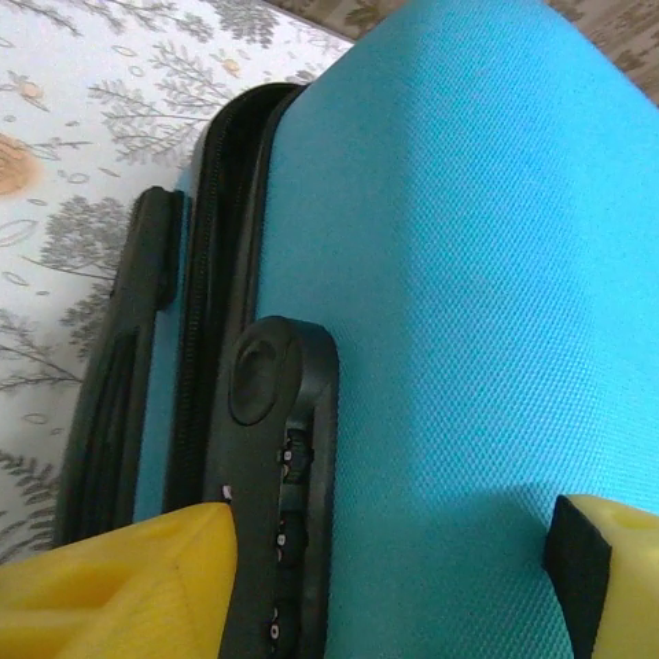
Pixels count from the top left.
Find the gripper displacement, left-right and up-down in the camera view, that aligns it with the shell at x=519, y=304.
[A] 27 millimeters to the right and 26 millimeters up
[B] 27 millimeters to the left and 26 millimeters up
[C] 27 millimeters to the right and 26 millimeters down
[D] 27 millimeters to the left and 26 millimeters down
A
How far in front of the end effector tip, along its axis, is the shell at x=519, y=304?
[A] 40 millimeters
[B] 19 millimeters
[C] 28 millimeters
[D] 56 millimeters
A
You're looking through the wrist camera. How would you move to aim straight at the black handle at x=279, y=440?
[A] 24 millimeters to the right and 2 millimeters up
[B] 24 millimeters to the left and 2 millimeters up
B
What's the approach distance from the fingertips to the black handle at x=279, y=440?
[A] 32 millimeters
[B] 22 millimeters
B
